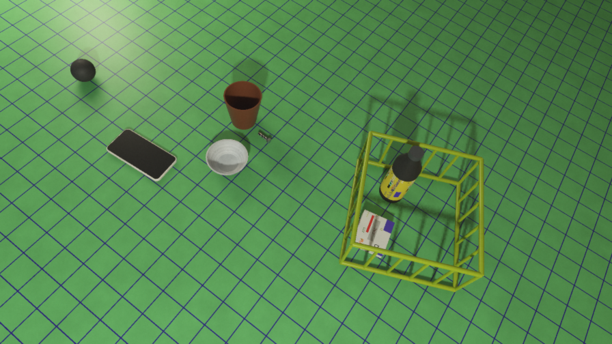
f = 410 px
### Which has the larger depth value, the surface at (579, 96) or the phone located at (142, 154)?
surface at (579, 96)

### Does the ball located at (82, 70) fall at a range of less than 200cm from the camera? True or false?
True

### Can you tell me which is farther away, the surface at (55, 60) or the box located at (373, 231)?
surface at (55, 60)

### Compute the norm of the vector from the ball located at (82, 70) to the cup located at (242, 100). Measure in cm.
39.5

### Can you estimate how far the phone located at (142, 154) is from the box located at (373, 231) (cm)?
56.1

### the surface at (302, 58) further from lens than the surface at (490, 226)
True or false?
True

